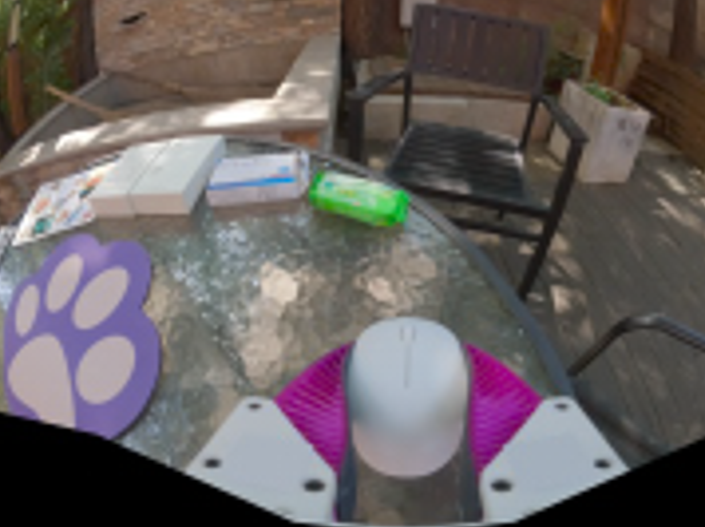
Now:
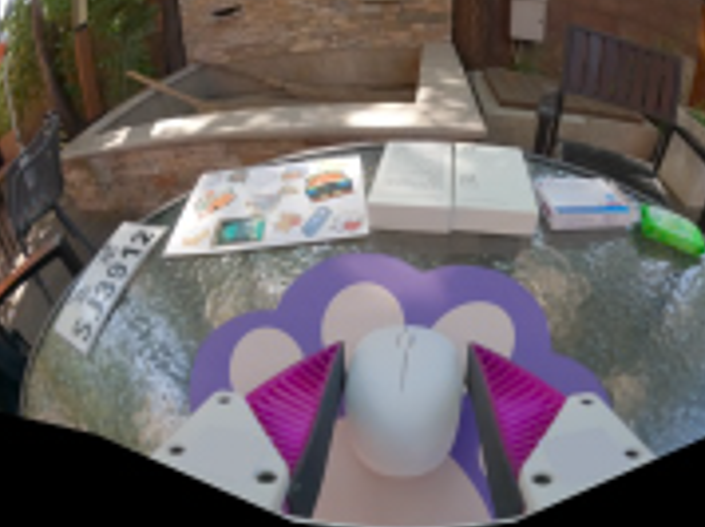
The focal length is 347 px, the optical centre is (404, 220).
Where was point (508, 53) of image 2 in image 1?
[400, 41]
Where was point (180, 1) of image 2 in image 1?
[93, 13]
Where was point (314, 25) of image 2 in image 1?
[210, 27]
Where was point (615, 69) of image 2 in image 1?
[468, 44]
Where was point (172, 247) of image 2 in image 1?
[15, 241]
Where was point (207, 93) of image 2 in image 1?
[115, 101]
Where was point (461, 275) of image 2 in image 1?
[119, 248]
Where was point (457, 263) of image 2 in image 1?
[124, 239]
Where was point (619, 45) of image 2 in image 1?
[473, 19]
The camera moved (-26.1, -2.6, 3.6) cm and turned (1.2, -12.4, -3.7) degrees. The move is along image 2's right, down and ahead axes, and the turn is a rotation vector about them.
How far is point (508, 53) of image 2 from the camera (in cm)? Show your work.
Match in image 1: (400, 41)
Lens distortion: too large to triangulate
Depth by eye ≈ 276.6 cm
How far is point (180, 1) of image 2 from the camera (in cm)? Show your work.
Match in image 1: (93, 13)
Lens distortion: too large to triangulate
Depth by eye ≈ 227.8 cm
